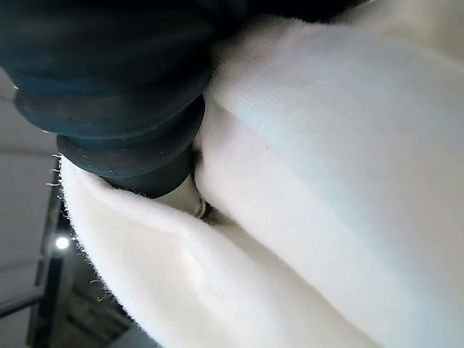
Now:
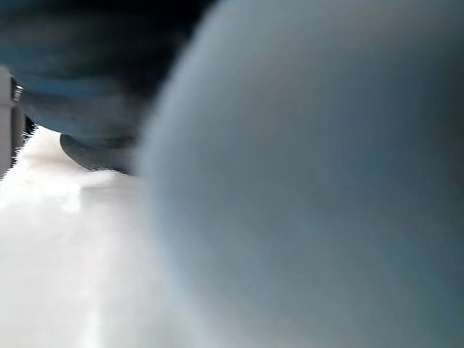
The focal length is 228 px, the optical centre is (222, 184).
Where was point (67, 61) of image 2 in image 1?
on the gripper
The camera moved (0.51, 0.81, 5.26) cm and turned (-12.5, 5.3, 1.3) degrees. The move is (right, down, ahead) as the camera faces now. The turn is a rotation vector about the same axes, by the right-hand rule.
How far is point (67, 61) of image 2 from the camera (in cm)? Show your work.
Match in image 1: it moves with the camera, so can't triangulate
Estimated depth ≈ 5.6 cm
